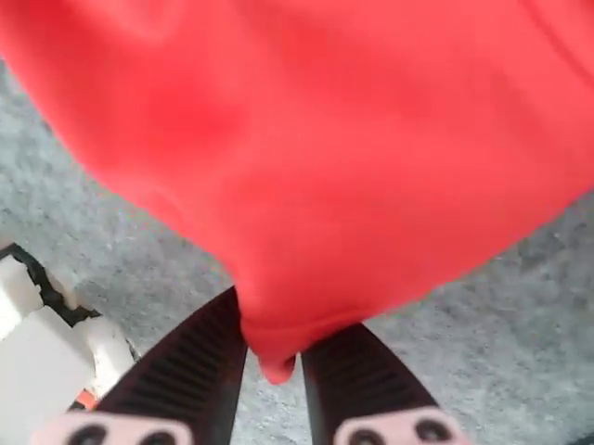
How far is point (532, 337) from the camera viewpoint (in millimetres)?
142

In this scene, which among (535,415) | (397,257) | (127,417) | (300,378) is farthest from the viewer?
(300,378)

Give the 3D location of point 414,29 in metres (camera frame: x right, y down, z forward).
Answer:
(0.025, -0.045, 0.097)

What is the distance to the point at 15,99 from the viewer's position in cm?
15.5

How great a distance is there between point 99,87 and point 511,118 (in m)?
0.12

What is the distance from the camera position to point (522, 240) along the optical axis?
123mm

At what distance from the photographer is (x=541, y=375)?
0.15 metres

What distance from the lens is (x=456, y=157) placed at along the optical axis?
0.11m

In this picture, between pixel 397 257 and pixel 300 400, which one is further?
pixel 300 400

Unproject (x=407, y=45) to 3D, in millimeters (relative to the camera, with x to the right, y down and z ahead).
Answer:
(24, -42, 99)

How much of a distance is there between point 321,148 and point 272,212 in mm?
24

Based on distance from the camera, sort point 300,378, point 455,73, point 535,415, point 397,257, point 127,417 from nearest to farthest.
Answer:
point 127,417, point 455,73, point 397,257, point 535,415, point 300,378

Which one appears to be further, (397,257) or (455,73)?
(397,257)

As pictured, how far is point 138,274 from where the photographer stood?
18.9 centimetres

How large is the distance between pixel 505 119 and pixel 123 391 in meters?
0.10

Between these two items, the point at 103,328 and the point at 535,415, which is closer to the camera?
the point at 535,415

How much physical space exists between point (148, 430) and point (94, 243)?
0.442ft

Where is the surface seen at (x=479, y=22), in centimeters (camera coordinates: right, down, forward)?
(3.9, -4.5, 9.3)

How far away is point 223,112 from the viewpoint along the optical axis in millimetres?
117

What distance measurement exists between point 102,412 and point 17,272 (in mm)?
174

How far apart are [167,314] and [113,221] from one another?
53 millimetres

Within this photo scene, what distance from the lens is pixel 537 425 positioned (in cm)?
16.5

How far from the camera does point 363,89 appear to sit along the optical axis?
104 mm
